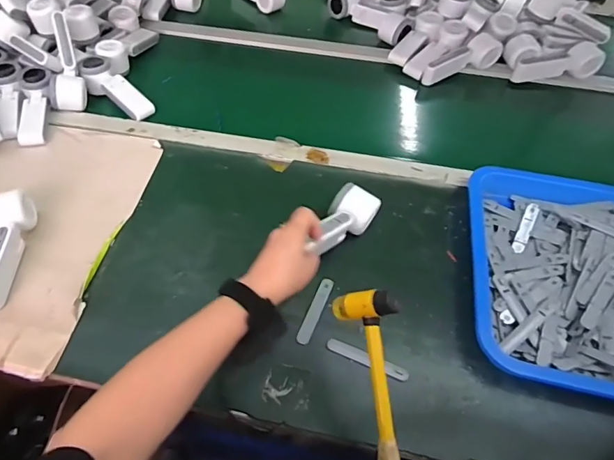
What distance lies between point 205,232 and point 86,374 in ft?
0.780

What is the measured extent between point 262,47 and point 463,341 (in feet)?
2.305

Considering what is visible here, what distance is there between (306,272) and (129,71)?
2.026 feet

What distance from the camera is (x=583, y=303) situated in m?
0.552

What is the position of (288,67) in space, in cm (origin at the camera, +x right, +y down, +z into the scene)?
(-4.5, -35.3, 93.5)

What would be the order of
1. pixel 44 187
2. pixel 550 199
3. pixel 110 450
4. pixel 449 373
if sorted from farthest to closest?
pixel 550 199
pixel 44 187
pixel 449 373
pixel 110 450

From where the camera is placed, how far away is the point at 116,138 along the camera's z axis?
2.262ft

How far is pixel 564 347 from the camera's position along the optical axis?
0.528 m

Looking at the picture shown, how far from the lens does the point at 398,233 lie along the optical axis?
0.639 metres

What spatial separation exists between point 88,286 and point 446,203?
53.0 centimetres

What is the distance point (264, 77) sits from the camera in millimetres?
931

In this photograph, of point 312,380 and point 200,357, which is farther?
point 312,380

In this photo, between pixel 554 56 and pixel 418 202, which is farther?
pixel 554 56

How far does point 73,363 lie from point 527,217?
0.630 metres

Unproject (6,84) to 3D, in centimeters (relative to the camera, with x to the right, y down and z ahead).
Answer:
(-53.3, -25.9, 70.3)

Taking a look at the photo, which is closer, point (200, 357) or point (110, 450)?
point (110, 450)

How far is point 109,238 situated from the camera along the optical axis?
1.868 feet

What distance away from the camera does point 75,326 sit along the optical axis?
0.488 metres

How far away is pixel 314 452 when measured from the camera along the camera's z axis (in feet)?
3.038

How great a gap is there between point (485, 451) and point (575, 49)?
820 mm

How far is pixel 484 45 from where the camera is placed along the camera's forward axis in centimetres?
90.1

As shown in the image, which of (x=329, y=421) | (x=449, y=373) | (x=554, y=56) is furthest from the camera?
(x=554, y=56)

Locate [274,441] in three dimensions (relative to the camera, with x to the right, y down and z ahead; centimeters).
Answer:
(-7.8, 48.5, 96.9)
